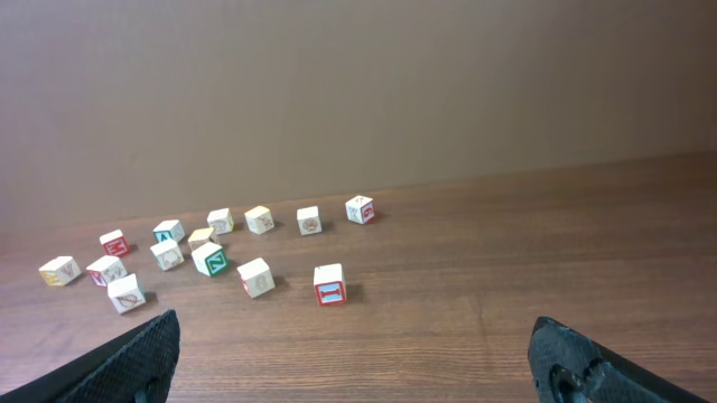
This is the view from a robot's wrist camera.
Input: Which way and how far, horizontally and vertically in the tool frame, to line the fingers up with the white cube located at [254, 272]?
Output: 11.5 centimetres left; 17.3 centimetres down
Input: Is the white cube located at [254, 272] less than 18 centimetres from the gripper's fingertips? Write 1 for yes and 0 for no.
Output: 0
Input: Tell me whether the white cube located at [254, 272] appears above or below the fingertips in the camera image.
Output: above
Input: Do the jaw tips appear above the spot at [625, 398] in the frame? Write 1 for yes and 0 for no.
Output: 1
